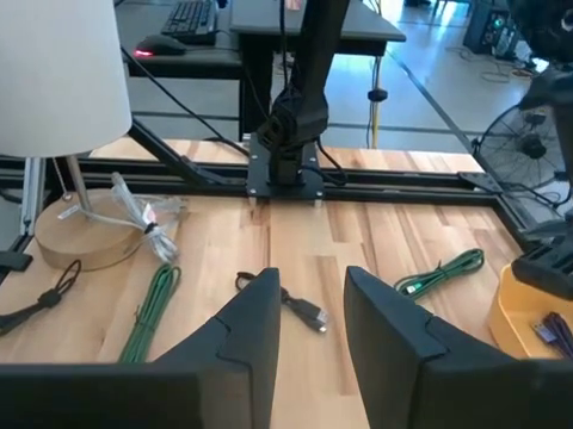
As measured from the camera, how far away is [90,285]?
1.564 ft

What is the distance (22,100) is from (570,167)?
47.5 cm

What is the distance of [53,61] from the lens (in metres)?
0.346

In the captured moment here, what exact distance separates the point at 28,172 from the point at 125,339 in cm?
30.5

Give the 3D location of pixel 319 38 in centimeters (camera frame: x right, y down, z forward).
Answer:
(4.1, -22.1, 48.5)

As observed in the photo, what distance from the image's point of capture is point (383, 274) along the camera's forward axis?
53.2 centimetres

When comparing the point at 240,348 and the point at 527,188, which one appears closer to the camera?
the point at 240,348

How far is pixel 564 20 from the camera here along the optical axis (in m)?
0.260

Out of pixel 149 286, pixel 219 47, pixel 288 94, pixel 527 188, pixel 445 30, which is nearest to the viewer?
pixel 149 286

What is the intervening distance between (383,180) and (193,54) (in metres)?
0.635

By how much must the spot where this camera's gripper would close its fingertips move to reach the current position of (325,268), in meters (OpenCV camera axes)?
(0.045, 0.056, 0.424)

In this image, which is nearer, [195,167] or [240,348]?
[240,348]

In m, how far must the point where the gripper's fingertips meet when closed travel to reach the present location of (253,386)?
0.055

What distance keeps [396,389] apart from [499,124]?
2456mm

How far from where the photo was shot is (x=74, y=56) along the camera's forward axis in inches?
13.94

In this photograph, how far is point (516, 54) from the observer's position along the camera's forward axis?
4596mm

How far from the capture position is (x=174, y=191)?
63.3 cm

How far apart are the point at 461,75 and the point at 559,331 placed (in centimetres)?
424.5

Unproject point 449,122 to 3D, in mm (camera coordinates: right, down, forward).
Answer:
(1285, -730, 3066)

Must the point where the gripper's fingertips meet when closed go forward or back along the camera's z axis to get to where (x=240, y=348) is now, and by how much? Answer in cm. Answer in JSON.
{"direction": "back", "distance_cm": 4.8}

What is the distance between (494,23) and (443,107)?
2.176 metres

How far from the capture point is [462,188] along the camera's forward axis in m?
0.708

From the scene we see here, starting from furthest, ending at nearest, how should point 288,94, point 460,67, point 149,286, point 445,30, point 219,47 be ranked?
point 445,30
point 460,67
point 219,47
point 288,94
point 149,286

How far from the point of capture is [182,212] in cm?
59.9

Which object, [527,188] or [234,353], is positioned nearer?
[234,353]

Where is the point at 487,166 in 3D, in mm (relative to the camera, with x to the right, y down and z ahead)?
(1161, -279, 2243)

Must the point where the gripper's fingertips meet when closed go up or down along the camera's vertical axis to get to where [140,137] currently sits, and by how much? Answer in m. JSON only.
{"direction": "up", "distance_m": 0.133}
